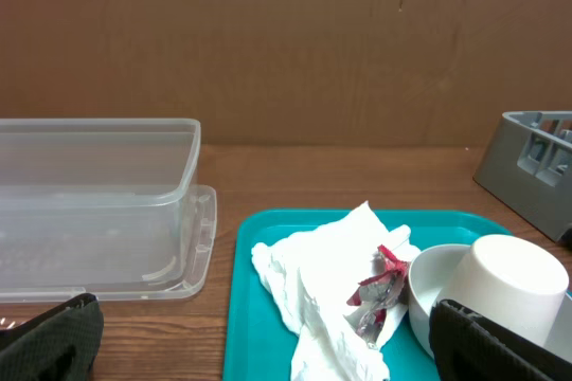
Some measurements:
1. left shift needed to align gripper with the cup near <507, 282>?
No
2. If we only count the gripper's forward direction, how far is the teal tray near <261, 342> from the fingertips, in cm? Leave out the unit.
11.8
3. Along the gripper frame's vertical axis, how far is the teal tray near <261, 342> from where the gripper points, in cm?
down: 15.1
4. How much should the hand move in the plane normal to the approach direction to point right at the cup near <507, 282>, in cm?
right: 15.1, down: 7.4
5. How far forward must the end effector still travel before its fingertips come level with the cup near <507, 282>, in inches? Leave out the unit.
3.8
